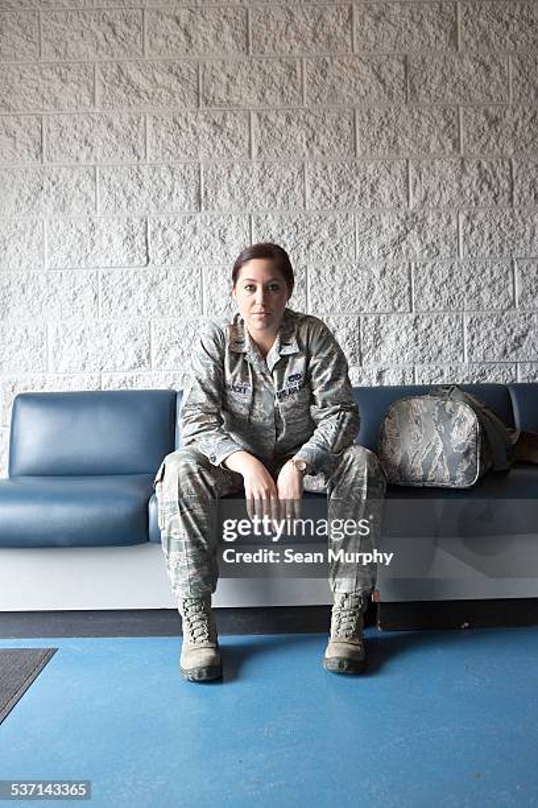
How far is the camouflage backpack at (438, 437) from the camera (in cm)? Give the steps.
Edges: (380, 437), (514, 437)
Physical size ≈ 37.4 cm
Size in the image = 514 - 380 = 134 px
Focal length ≈ 740 px
Depth = focal length * physical size / size in the image = 740 * 37.4 / 134 = 206.5 cm
